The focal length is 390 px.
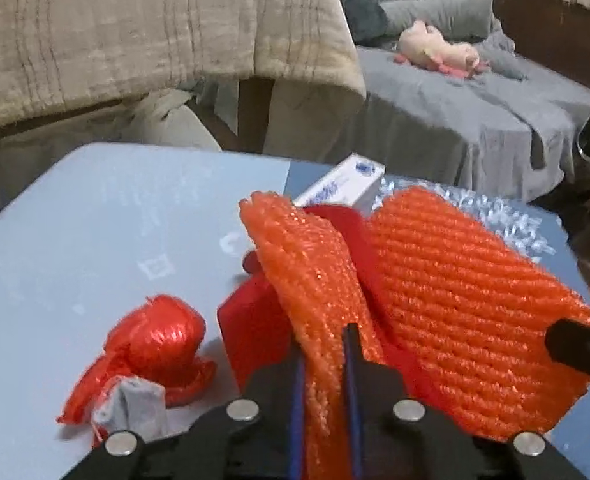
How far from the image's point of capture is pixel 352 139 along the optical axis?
1066 mm

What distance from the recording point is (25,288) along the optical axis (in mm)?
240

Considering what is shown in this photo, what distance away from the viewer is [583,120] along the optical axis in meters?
1.146

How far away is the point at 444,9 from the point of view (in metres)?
1.355

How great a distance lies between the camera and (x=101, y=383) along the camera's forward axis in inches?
6.22

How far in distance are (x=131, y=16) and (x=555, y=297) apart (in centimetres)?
56.4

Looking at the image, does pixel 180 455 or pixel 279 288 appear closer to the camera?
pixel 180 455

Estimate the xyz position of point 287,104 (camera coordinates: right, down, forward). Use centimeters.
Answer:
(-1.4, -23.4, 65.1)

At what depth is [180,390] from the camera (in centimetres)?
18.7

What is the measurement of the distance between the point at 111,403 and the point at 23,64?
501mm

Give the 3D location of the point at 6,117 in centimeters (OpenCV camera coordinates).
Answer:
(-41.2, -17.2, 42.5)

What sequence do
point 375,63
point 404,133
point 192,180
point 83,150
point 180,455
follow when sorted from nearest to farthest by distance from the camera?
point 180,455 → point 192,180 → point 83,150 → point 404,133 → point 375,63

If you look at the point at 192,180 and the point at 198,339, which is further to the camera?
the point at 192,180

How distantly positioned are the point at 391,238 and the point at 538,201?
4.114 feet

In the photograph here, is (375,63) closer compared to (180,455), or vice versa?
(180,455)

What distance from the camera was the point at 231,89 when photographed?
68.04 inches

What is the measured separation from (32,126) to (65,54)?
169.2 centimetres

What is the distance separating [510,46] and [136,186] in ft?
6.162

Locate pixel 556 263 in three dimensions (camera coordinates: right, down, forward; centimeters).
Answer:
(25.0, 2.2, 31.7)

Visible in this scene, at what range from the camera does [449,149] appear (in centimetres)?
77.6

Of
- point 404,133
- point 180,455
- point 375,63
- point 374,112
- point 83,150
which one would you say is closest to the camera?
point 180,455

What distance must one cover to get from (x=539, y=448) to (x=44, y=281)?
0.302 m

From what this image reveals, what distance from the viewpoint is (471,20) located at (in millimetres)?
1343
